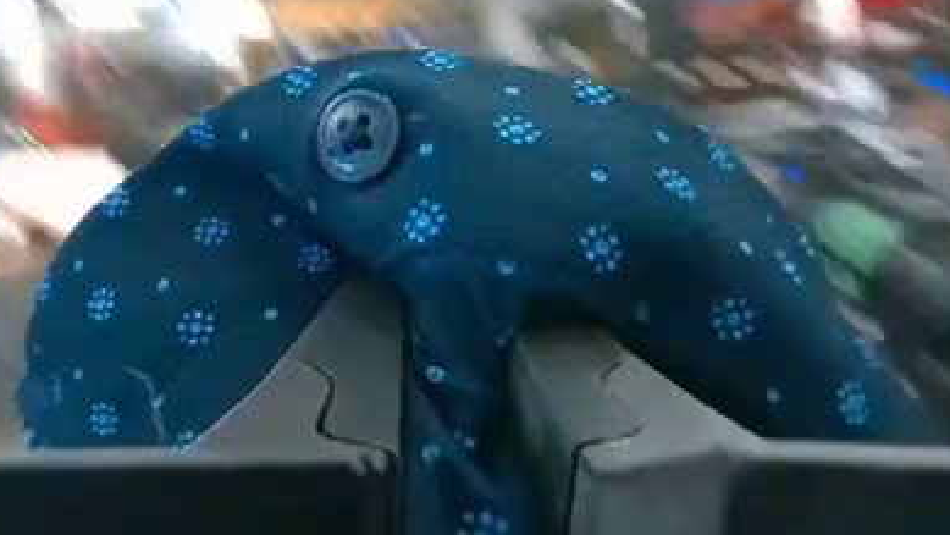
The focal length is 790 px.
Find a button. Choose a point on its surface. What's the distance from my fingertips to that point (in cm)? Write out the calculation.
Where the fingertips would meet: pixel (435, 299), depth ~ 11.0 cm
Button: pixel (357, 135), depth ~ 10.1 cm
Ahead = object depth - fingertip depth = 10.1 - 11.0 = -0.9 cm
Right of the fingertips ~ -1.1 cm
Down from the fingertips ~ -2.2 cm
Straight-line distance = sqrt(ahead**2 + right**2 + down**2) = sqrt((-0.9)**2 + (-1.1)**2 + (-2.2)**2) = 2.6 cm
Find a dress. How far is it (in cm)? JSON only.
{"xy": [457, 335], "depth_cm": 8.6}
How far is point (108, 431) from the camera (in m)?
0.107
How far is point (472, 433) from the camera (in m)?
0.082
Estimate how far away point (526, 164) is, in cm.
9.3
